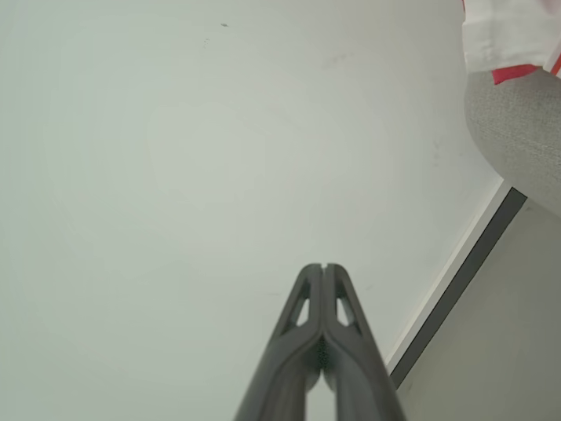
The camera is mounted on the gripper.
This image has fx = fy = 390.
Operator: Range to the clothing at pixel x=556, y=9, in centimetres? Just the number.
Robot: 18.1
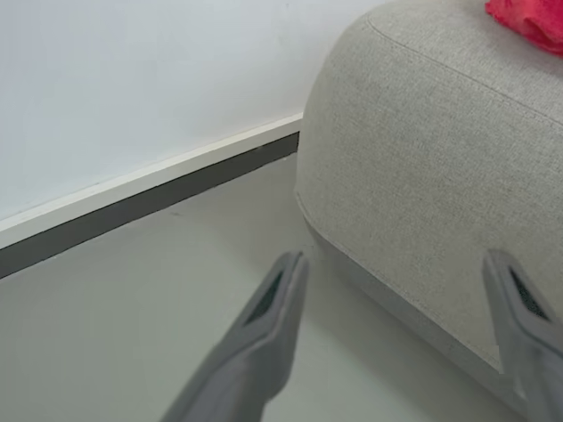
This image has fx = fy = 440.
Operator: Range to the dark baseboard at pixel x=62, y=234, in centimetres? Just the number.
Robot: 58.2
